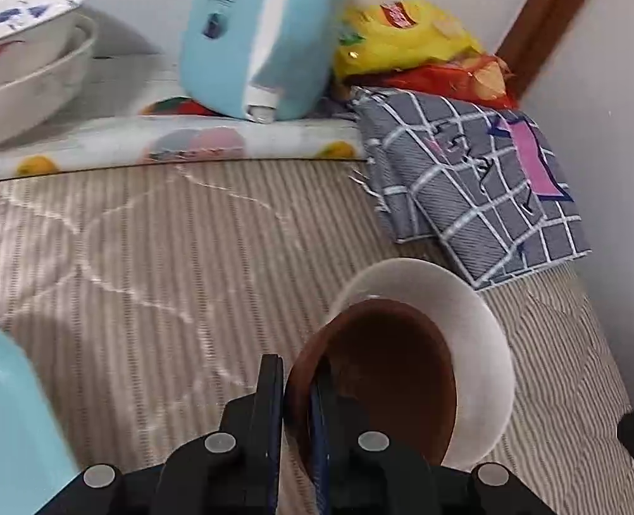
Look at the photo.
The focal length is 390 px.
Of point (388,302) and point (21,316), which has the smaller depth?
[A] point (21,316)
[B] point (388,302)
B
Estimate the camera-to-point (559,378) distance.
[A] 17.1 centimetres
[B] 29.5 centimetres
B
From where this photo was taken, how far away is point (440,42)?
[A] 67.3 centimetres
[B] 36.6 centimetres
B
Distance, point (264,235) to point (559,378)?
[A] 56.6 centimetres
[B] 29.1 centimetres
B
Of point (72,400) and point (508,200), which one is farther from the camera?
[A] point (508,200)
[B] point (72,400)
A
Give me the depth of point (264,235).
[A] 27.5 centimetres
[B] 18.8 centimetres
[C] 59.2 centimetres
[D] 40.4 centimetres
A
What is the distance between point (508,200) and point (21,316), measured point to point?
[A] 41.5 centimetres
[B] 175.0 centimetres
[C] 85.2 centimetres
A
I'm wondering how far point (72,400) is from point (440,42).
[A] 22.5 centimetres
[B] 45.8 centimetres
B
